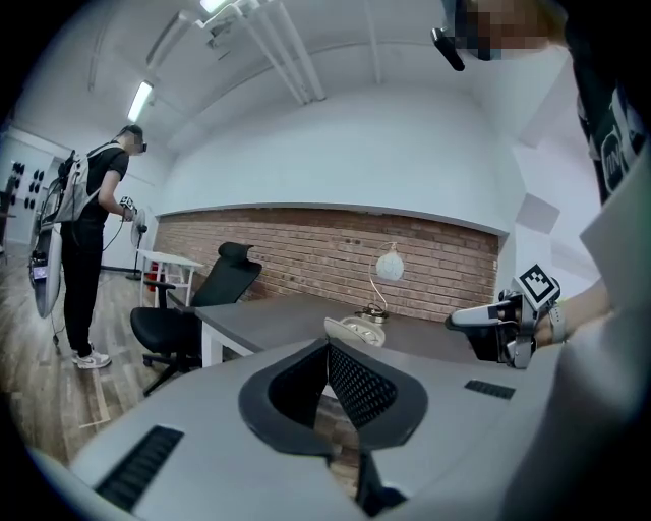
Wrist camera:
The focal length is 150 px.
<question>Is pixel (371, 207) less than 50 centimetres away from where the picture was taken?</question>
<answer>No</answer>
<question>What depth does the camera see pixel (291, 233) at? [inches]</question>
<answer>The camera is 51.1 inches from pixel (291, 233).</answer>
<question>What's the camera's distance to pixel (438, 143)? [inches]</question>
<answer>That's 34.2 inches.</answer>
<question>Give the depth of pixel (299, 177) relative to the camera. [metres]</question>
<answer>1.190 metres, roughly.</answer>
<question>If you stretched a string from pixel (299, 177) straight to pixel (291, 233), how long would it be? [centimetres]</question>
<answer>~48.3 centimetres</answer>
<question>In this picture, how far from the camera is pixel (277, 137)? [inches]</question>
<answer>Depth: 53.7 inches.</answer>
